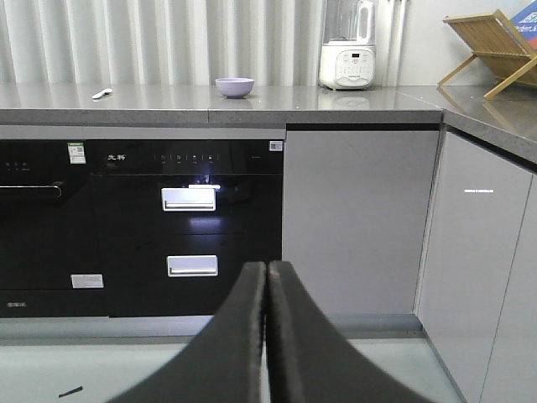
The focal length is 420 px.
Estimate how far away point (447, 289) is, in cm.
122.2
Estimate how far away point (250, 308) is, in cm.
9.0
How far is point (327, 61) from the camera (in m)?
1.582
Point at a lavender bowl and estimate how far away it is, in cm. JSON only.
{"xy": [232, 87], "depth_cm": 139.7}
